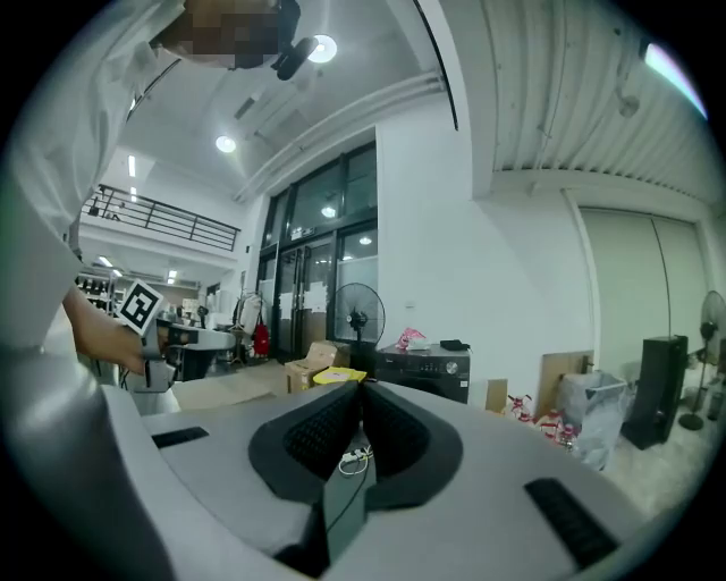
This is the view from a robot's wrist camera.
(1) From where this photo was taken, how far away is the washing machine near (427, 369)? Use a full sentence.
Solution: In camera coordinates, the washing machine near (427, 369) has a depth of 0.95 meters.
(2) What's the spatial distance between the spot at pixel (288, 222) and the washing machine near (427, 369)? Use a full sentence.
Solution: The estimated distance from the washing machine near (427, 369) to the spot at pixel (288, 222) is 4.09 meters.
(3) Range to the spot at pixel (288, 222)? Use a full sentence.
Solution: In camera coordinates, the spot at pixel (288, 222) has a depth of 3.67 meters.
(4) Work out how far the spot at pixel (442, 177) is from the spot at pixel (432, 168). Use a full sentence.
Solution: distance from the spot at pixel (442, 177) to the spot at pixel (432, 168) is roughly 0.22 meters
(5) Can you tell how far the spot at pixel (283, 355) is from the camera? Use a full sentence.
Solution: Relative to the camera, the spot at pixel (283, 355) sits at a depth of 3.21 meters.
